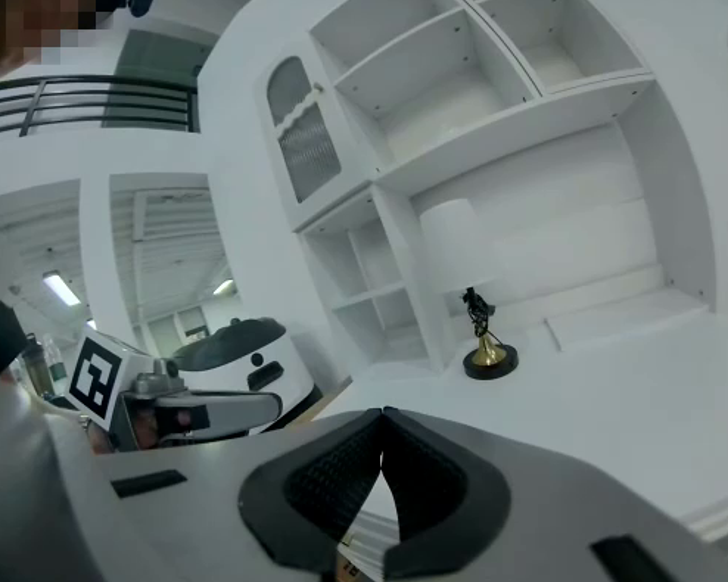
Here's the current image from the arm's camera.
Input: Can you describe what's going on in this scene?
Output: A gripper with black jaws is in front of a white desk with built-in shelves and a small cabinet door, and a table lamp stands on the desk. To the left, another device carries a black-and-white square marker, near a rounded white and dark machine. Behind them are openings in a white wall and a dark railing higher up.
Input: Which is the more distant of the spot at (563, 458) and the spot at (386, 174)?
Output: spot at (386, 174)
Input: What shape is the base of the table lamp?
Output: The lamp's base is round, like a flat disc.
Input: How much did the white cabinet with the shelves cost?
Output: I can't tell its price from the photo.
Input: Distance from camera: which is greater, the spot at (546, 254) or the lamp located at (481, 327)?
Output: spot at (546, 254)
